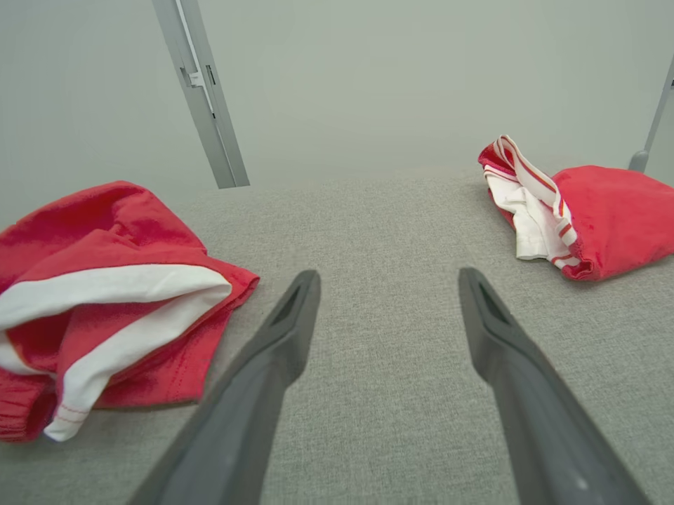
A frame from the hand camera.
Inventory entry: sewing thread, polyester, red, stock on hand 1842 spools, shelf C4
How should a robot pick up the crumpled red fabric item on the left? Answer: Pinch a raised fold and lift slowly
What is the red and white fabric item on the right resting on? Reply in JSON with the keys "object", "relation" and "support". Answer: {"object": "red and white fabric item on the right", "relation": "on", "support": "grey textured surface"}
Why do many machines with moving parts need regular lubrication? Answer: Lubrication reduces friction and wear between the moving parts.
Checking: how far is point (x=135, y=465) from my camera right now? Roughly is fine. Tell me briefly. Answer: Along the camera's viewing axis, point (x=135, y=465) is 19 cm out.
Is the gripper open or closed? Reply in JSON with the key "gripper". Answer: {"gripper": "open"}
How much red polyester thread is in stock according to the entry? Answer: 1842 spools
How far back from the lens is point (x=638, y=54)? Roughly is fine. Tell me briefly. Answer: From where the picture was taken, point (x=638, y=54) is about 64 cm away.
